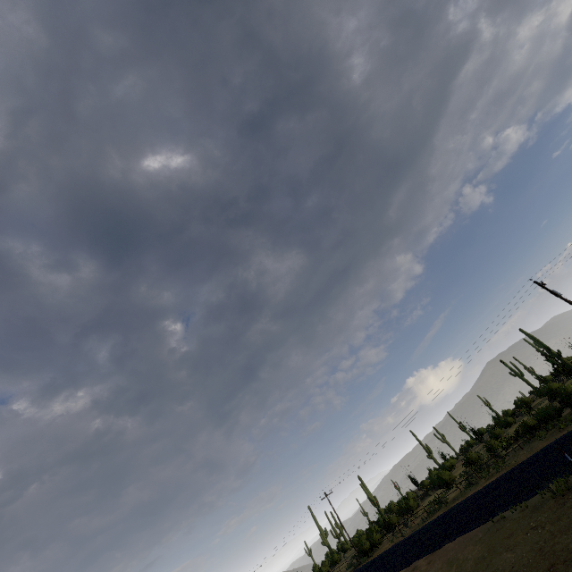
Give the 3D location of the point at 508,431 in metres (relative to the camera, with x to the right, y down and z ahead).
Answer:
(31.92, 20.79, 40.94)

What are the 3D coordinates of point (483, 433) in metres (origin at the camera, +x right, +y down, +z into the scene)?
(43.78, 32.71, 63.25)

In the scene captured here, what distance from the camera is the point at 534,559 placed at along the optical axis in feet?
31.6

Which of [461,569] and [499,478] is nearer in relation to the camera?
[461,569]

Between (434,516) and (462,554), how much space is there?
16471mm

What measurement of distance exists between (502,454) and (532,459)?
9.43 m

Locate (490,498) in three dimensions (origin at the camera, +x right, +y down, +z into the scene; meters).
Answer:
(13.32, 13.85, 18.66)

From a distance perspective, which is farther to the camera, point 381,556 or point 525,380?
point 525,380

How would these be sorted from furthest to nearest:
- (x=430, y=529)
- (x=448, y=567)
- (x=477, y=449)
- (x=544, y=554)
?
(x=477, y=449), (x=430, y=529), (x=448, y=567), (x=544, y=554)

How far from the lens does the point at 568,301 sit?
75.2 ft

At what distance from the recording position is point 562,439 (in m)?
18.5

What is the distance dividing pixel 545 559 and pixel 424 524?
24.1 m

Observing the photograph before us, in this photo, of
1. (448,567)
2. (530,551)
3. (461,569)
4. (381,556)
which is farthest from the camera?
(381,556)

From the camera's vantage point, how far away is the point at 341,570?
41656mm

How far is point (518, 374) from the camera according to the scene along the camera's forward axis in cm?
5278

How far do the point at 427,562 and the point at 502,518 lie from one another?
236 inches

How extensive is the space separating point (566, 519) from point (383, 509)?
87.3m

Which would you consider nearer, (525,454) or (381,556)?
(525,454)

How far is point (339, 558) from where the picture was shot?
53562 mm

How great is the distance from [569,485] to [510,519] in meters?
3.24

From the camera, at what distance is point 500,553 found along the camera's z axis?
11.6m

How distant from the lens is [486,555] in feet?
40.5

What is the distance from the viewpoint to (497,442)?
104 feet
